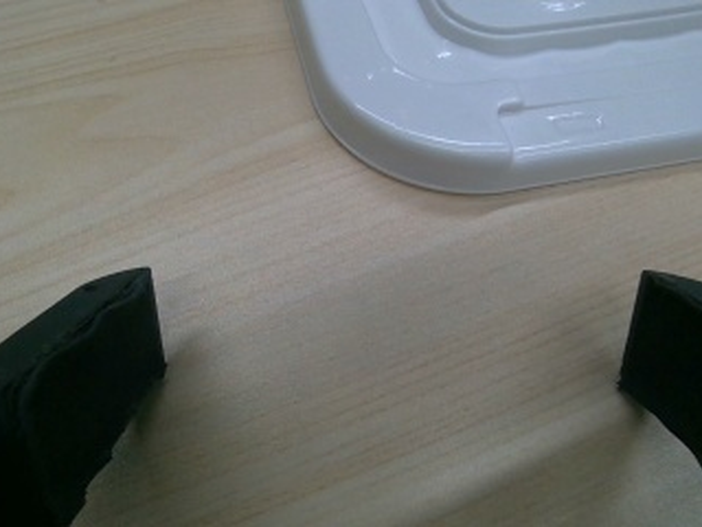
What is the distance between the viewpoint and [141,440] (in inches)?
3.68

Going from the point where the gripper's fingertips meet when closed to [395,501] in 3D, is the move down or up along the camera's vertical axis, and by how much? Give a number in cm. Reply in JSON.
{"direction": "down", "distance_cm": 3.7}

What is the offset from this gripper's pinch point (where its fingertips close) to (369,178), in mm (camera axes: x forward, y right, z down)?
(6, -4, -29)

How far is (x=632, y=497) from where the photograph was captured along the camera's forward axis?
89mm

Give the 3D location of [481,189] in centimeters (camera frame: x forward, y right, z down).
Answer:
(11.6, 3.2, -1.8)

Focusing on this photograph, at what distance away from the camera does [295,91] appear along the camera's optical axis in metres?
0.132

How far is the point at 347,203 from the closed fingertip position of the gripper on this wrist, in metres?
0.025

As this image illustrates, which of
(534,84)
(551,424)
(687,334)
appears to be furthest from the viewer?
(534,84)

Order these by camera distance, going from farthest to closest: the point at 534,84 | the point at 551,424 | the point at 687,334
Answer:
1. the point at 534,84
2. the point at 551,424
3. the point at 687,334

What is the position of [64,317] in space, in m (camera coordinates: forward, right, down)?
(0.066, -0.040, 0.007)

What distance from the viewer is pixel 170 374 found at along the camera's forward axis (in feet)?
0.324

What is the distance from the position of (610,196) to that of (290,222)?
7.9 centimetres

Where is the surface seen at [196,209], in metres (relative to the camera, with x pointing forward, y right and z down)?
(0.116, -0.038, -0.013)

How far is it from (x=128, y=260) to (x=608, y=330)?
0.357 feet

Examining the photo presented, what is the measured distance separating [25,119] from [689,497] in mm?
178

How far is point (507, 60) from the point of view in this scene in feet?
0.416

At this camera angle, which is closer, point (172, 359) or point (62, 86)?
point (172, 359)

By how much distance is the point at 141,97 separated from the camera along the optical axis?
131 mm

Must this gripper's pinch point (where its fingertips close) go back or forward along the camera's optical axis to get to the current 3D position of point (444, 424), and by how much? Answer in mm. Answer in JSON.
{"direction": "back", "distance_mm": 19}

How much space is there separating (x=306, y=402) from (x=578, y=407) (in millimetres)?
55

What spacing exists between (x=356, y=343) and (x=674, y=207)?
0.085m

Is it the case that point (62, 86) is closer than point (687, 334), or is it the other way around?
point (687, 334)

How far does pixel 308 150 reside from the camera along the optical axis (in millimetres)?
123

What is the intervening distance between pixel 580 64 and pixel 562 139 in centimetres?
2.9

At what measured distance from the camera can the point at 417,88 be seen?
11.6cm

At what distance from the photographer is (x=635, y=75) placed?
124 mm
